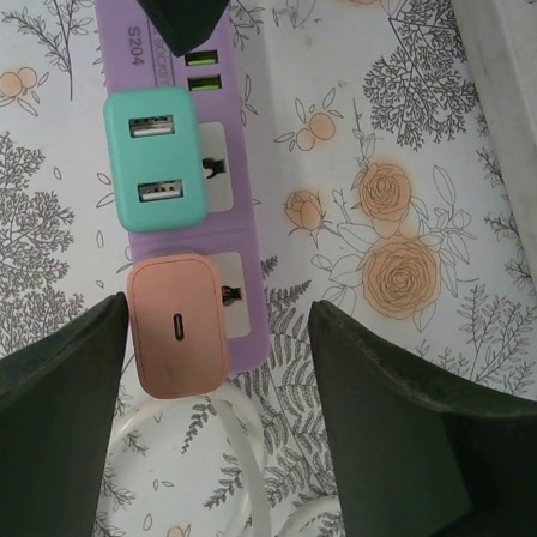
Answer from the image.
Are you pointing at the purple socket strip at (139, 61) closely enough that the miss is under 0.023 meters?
no

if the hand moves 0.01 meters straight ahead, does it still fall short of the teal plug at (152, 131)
yes

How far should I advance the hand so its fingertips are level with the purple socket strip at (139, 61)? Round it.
approx. 0.08 meters

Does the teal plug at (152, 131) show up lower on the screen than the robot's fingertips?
no

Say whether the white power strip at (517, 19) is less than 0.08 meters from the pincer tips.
no

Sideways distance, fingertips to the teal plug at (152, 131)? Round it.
left by 0.02 meters

